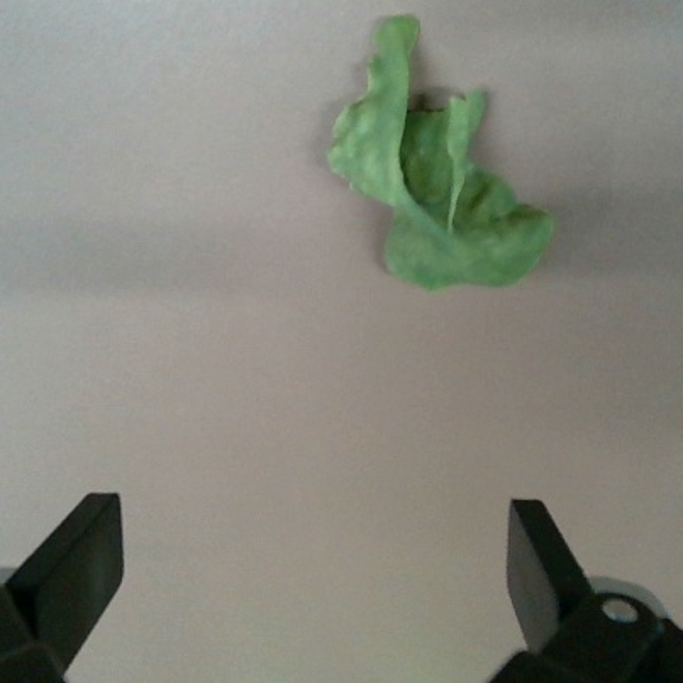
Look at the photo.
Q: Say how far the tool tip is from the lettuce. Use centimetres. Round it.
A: 15
